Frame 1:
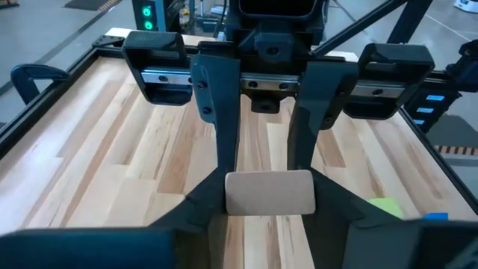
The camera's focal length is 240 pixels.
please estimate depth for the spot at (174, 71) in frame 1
~0.161 metres
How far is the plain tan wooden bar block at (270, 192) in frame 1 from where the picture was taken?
~0.085 metres
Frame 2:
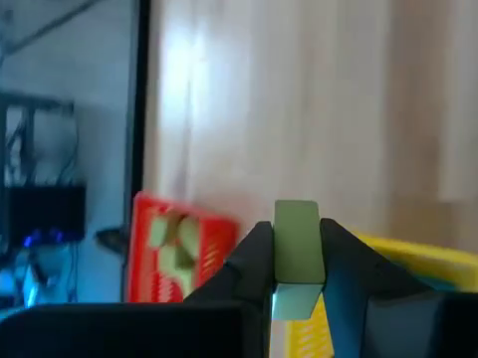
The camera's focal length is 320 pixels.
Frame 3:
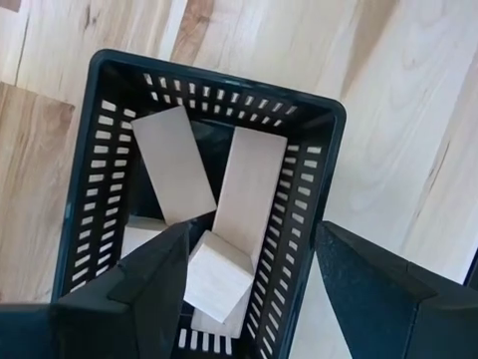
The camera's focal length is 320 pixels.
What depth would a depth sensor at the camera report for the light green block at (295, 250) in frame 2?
~0.094 metres
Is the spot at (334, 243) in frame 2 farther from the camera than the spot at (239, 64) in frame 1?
no
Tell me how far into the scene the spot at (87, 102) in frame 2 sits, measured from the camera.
~2.883 metres
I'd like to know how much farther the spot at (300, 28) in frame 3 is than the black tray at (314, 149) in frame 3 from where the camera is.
~0.035 metres
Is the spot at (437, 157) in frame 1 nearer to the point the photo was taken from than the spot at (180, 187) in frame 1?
no
